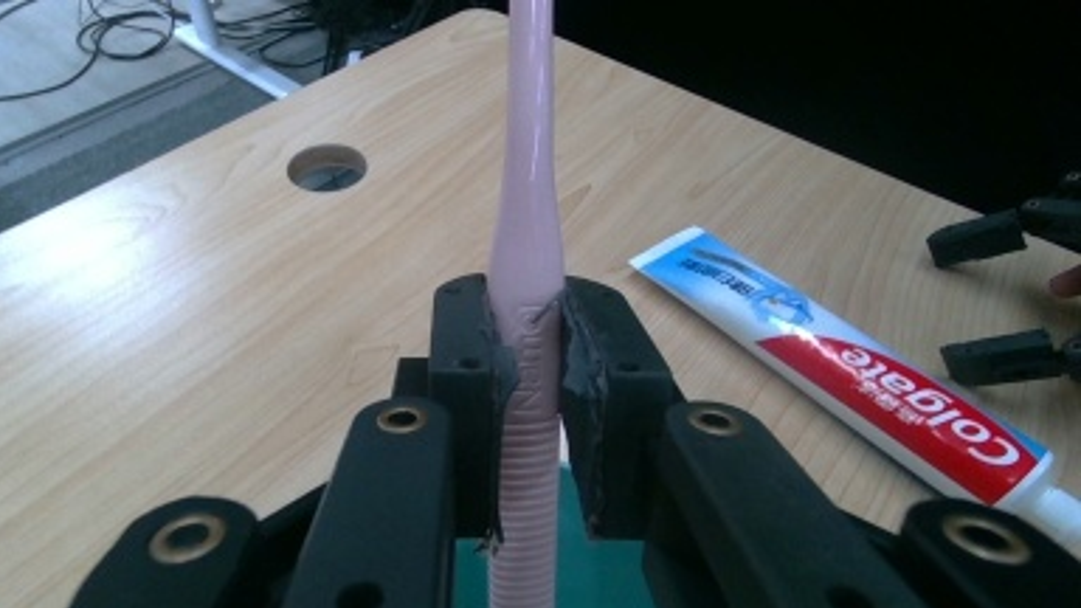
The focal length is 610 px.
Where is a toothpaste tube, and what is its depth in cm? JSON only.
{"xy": [978, 460], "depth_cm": 24.0}
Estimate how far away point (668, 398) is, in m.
0.081
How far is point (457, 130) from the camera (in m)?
0.415
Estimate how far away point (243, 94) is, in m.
1.479
